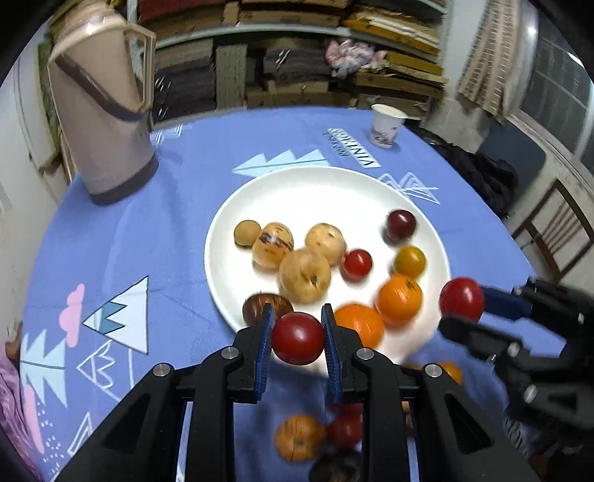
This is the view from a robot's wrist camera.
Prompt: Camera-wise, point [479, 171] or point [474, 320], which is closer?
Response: Point [474, 320].

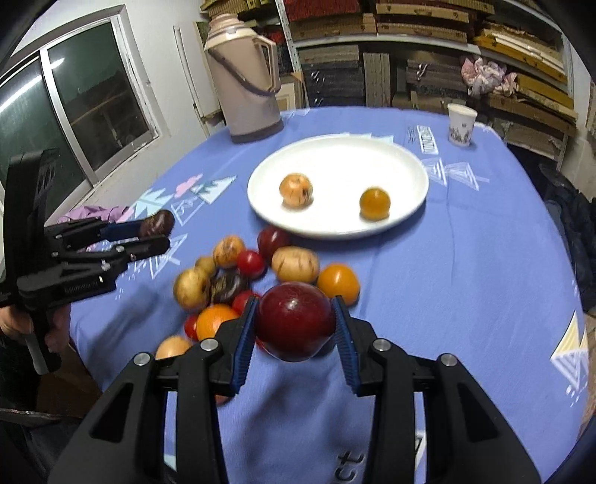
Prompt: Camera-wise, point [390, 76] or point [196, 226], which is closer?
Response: Point [196, 226].

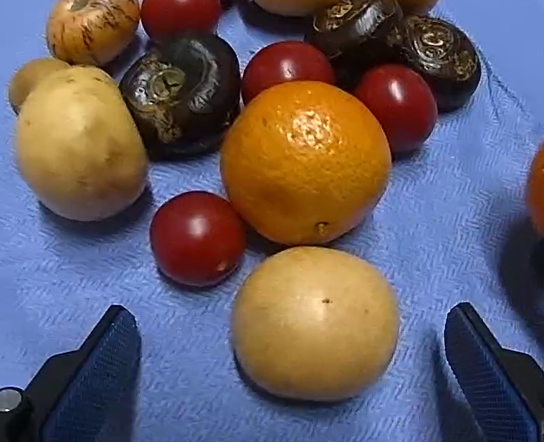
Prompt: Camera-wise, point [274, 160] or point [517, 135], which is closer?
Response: Point [274, 160].

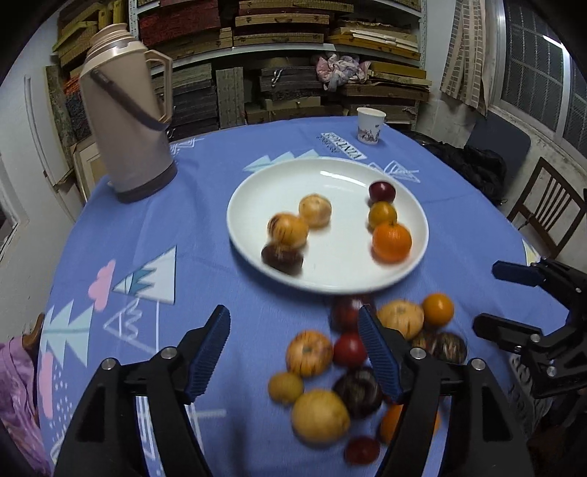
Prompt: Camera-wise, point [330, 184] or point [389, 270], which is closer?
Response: Point [389, 270].

